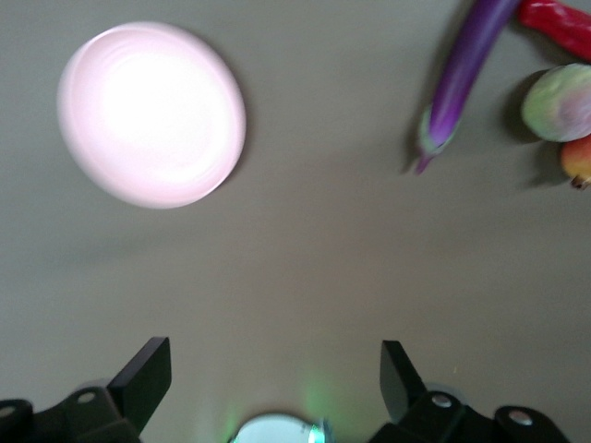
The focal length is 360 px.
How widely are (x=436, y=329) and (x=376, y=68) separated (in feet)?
1.32

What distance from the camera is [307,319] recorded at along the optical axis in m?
0.56

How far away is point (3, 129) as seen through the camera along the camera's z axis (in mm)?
425

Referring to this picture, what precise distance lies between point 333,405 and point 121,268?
17.02 inches

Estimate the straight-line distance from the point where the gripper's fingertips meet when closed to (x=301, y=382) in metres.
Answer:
0.50

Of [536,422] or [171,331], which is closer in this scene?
[536,422]

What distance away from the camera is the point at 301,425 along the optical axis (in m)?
0.65

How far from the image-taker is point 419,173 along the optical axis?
1.498 feet

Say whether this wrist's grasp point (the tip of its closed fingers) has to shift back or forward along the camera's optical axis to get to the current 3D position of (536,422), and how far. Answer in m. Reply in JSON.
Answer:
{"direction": "back", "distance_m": 0.071}

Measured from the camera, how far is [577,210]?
0.48m

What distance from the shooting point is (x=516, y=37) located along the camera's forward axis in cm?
39.6

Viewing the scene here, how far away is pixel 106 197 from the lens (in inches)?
18.25

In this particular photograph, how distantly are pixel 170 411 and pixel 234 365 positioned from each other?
16.8 centimetres

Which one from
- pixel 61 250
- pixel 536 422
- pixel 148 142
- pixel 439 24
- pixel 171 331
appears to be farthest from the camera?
pixel 171 331

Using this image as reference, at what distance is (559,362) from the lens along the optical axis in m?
0.60

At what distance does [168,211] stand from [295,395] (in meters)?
0.39

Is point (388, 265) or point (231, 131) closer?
point (231, 131)

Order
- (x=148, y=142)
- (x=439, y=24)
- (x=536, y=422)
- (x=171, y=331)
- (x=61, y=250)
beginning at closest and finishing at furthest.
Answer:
(x=536, y=422) < (x=439, y=24) < (x=148, y=142) < (x=61, y=250) < (x=171, y=331)

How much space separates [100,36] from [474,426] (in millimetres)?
448

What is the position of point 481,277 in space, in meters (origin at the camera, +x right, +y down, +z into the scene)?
(0.271, 0.077, 0.527)

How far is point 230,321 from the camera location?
55.4 centimetres

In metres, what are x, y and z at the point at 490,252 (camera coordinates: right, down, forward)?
(0.276, 0.039, 0.510)

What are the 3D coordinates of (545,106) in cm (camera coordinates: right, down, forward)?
(26.8, -12.9, 38.6)

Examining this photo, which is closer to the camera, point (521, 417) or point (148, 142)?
point (521, 417)

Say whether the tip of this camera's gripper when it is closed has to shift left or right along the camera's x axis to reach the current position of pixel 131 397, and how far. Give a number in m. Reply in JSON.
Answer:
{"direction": "left", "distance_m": 0.045}

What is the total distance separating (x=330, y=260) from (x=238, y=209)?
147 millimetres

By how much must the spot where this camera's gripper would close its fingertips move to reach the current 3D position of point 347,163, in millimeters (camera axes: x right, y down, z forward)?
(72, -140, 287)
